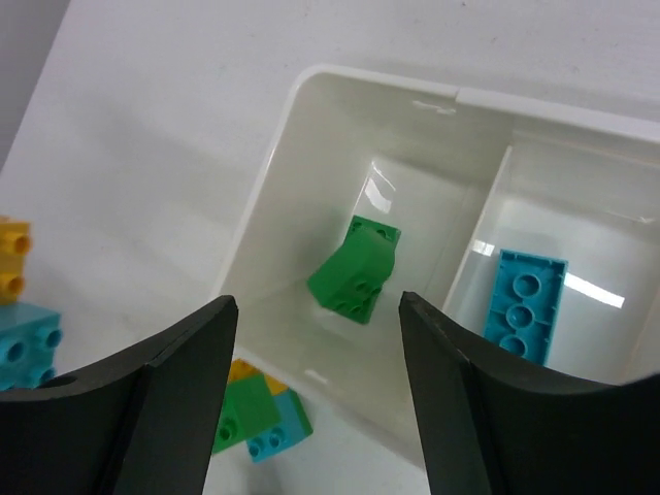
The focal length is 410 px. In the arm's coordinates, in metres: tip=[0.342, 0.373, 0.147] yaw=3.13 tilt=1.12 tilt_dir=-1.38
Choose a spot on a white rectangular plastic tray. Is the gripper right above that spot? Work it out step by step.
White rectangular plastic tray: pixel (477, 172)
Where the gripper would land: (397, 316)
Gap right in the picture ≈ 0.056 m
Gap up in the picture ≈ 0.077 m
Picture right, in the arm's axes = (cos(yaw), sin(yaw)) = (cos(3.13), sin(3.13)) = (-1.000, 0.012)
Picture up, in the arm's axes = (-sin(yaw), cos(yaw)) = (-0.012, -1.000)
Move = gap right * picture right + gap up * picture up = 0.056 * (-1.000, 0.012) + 0.077 * (-0.012, -1.000) = (-0.057, -0.076) m
Goal = tip + move = (0.342, 0.373) + (-0.057, -0.076) = (0.285, 0.297) m
Distance to move = sqrt((-0.057)^2 + (-0.076)^2) = 0.095 m
Lined up (within 0.02 m)? 0.095 >= 0.02, so no
